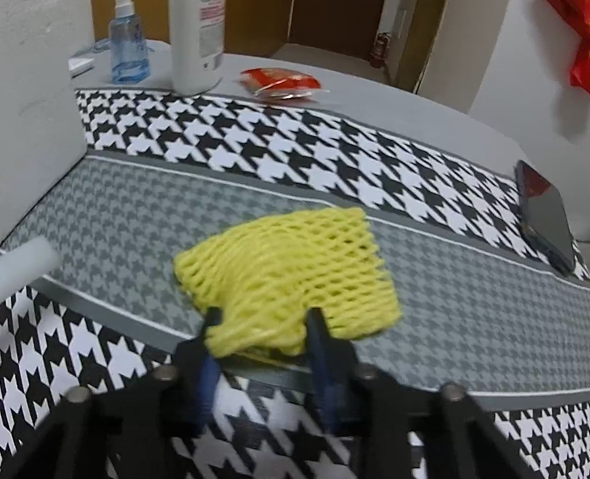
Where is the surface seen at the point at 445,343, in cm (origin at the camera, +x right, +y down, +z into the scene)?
(8.2, 5.5, 13.9)

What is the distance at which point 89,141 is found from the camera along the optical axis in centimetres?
20.2

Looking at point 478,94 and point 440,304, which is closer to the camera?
point 440,304

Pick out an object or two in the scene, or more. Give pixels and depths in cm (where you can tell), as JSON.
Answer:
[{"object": "yellow foam mesh sleeve", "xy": [293, 273]}, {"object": "houndstooth worktop", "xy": [312, 151], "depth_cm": 22.7}, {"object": "matt woven houndstooth cloth", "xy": [361, 161], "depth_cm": 22.8}]

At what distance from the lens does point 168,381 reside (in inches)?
2.79

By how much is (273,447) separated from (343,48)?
388.8cm

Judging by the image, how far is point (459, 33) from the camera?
1.065 metres

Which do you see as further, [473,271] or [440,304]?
[473,271]

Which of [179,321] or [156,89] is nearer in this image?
[179,321]

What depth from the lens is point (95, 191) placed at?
167 millimetres

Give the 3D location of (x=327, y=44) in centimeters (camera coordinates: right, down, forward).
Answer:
(45.6, -238.2, 307.4)

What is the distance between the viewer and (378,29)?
2.796 metres

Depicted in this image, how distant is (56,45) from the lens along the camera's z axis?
0.112 meters

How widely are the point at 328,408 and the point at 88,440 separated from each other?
64 millimetres

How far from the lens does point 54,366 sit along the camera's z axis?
0.095 m

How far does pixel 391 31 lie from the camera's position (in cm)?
275.8

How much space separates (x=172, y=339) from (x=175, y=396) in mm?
55

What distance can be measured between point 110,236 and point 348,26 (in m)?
3.789
